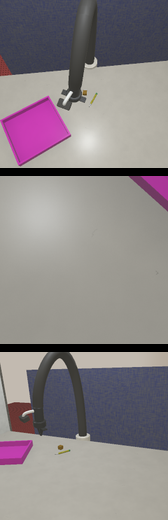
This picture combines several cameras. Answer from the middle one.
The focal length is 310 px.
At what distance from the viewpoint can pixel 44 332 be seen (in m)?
0.22

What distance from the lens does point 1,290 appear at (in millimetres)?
207

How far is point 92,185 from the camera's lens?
0.19m

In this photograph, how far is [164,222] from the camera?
20.1cm

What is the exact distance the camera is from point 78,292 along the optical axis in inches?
8.29

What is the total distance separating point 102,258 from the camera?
20.5cm

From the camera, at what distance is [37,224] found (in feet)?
0.64

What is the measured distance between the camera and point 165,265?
0.21 m
